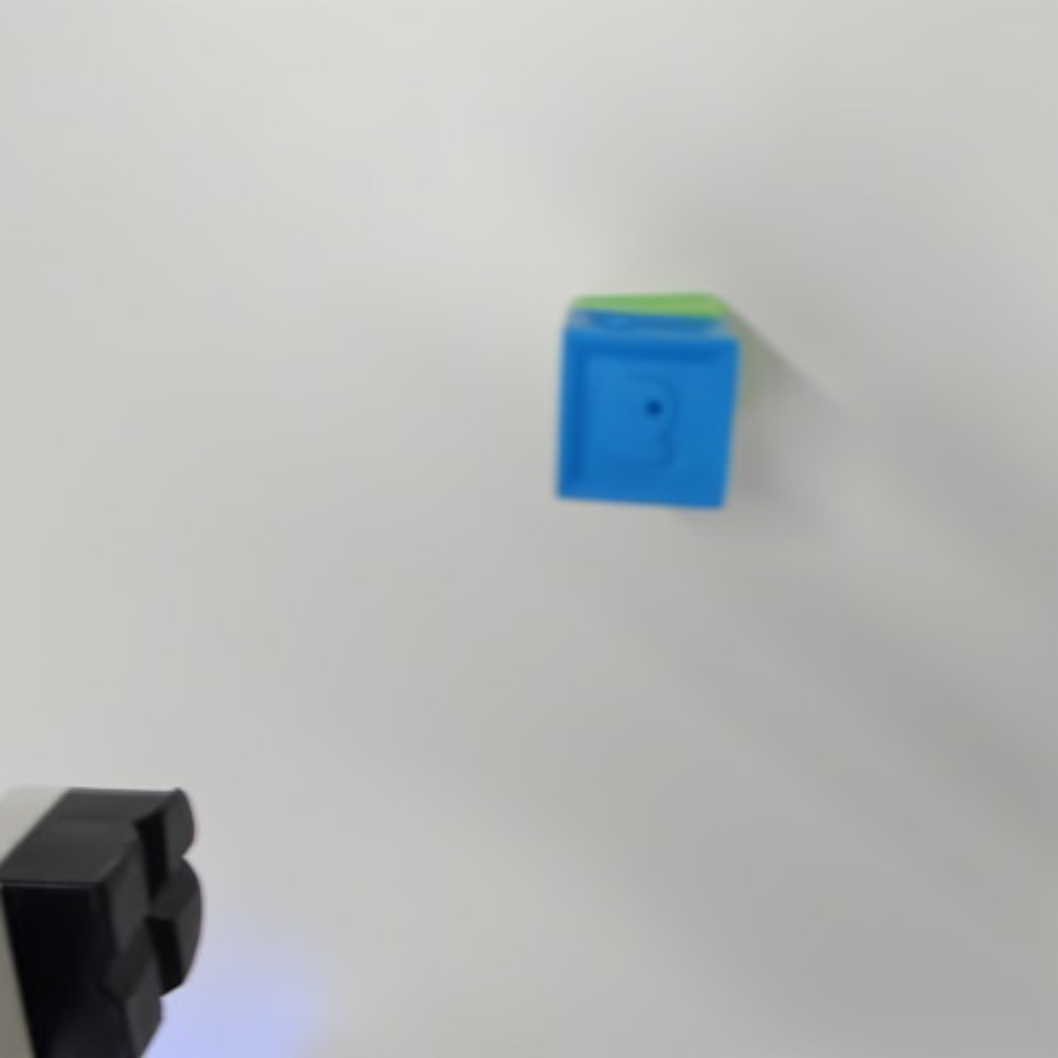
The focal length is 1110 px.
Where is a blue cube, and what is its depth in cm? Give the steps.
Location: (649, 362)
Edges: (564, 396), (735, 403)
Span in pixels = √((735 - 564)² + (403 - 396)²) = 171 px
Physical span ≈ 5.2 cm
Distance from the camera = focal length · physical span / span in pixels = 1110 · 5.2 / 171 = 33.8 cm
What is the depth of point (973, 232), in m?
0.426
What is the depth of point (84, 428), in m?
0.445
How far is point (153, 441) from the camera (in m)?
0.447
